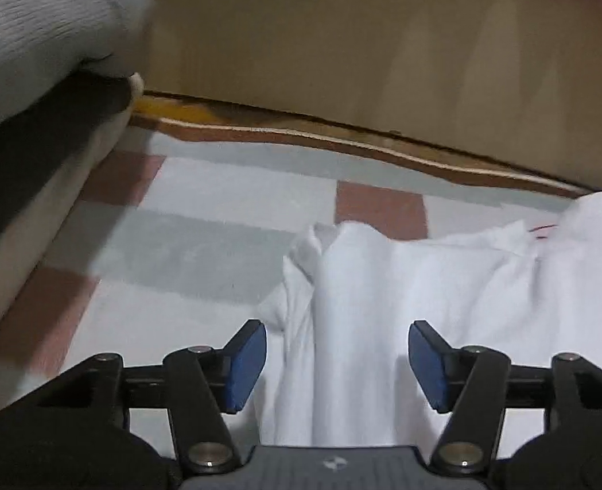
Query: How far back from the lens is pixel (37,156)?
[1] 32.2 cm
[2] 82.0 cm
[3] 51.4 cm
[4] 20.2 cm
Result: 4
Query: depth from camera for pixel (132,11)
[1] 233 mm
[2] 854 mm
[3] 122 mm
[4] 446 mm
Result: 1
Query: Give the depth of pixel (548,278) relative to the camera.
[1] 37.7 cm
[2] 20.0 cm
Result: 2
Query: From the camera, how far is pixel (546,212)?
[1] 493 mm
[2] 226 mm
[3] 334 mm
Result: 3
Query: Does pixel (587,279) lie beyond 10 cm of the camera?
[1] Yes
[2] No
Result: 1
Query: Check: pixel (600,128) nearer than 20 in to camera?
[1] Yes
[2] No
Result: 1
